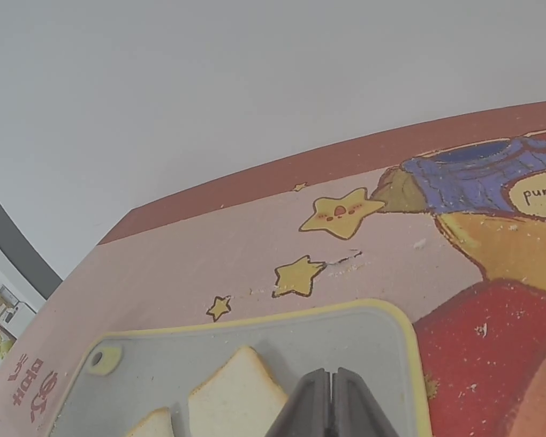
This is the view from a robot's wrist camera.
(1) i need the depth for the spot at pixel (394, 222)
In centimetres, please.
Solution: Depth: 17.0 cm.
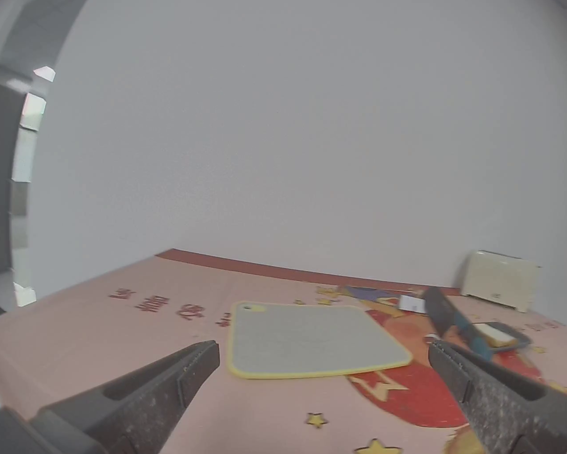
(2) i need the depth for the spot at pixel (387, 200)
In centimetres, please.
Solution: Depth: 69.7 cm.
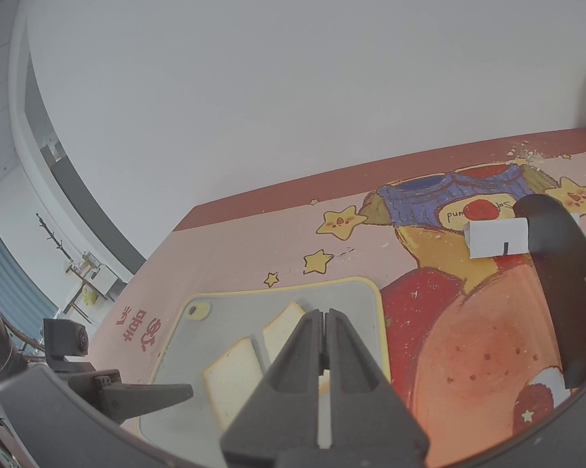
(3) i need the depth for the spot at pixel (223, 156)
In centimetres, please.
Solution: Depth: 45.1 cm.
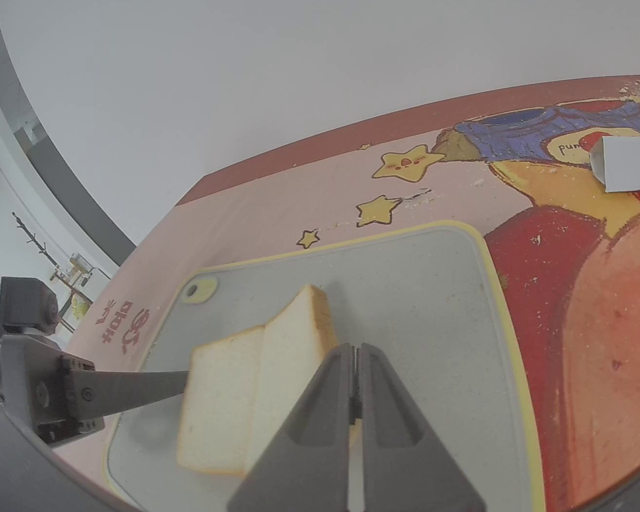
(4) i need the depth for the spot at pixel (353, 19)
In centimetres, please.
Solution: Depth: 27.8 cm.
